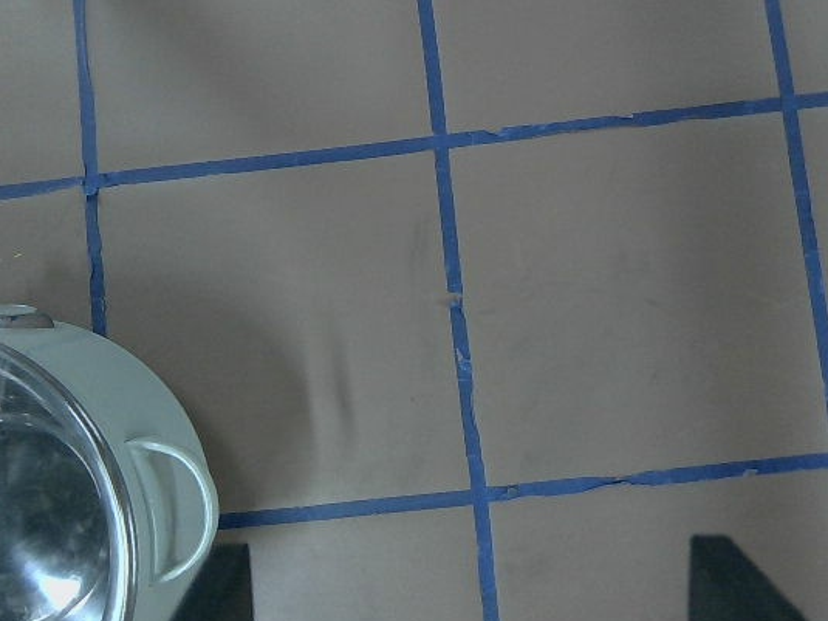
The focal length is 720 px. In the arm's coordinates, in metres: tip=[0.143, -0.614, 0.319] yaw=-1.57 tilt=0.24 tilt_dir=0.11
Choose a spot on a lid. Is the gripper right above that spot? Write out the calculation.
Lid: pixel (22, 578)
Where the gripper would land: (448, 446)
Error right in the picture ≈ -0.261 m
Error up in the picture ≈ -0.071 m
Picture right, in the arm's axes = (cos(yaw), sin(yaw)) = (cos(-1.57), sin(-1.57)) = (0.001, -1.000)
Picture up, in the arm's axes = (-sin(yaw), cos(yaw)) = (1.000, 0.001)
Move = error right · picture right + error up · picture up = -0.261 · (0.001, -1.000) + (-0.071) · (1.000, 0.001) = (-0.071, 0.261) m
Goal = tip + move = (0.143, -0.614) + (-0.071, 0.261) = (0.072, -0.353) m
Length of the move = √((-0.071)² + 0.261²) = 0.270 m
Lined up (within 0.02 m)? 0.270 ≥ 0.02, so no
